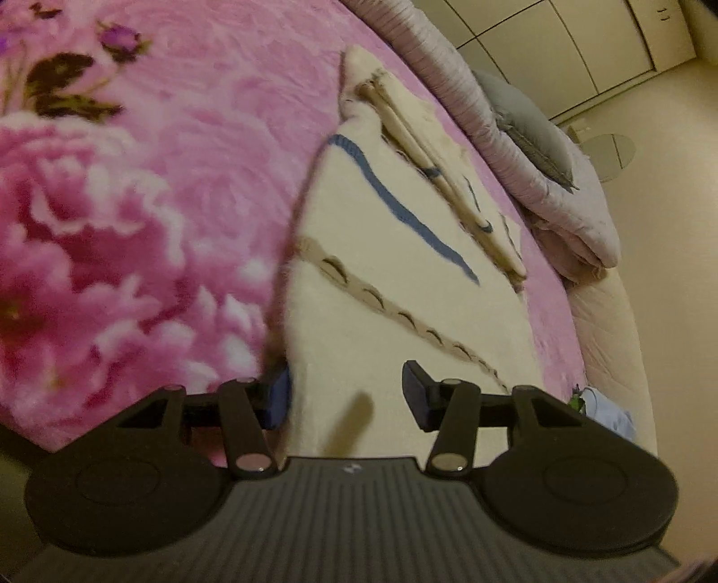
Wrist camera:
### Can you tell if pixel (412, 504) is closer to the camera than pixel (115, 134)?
yes

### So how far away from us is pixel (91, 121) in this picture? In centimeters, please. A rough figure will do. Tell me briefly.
11 cm or so.

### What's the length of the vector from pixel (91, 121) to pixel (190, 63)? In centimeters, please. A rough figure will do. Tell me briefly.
Straight line: 10 cm.

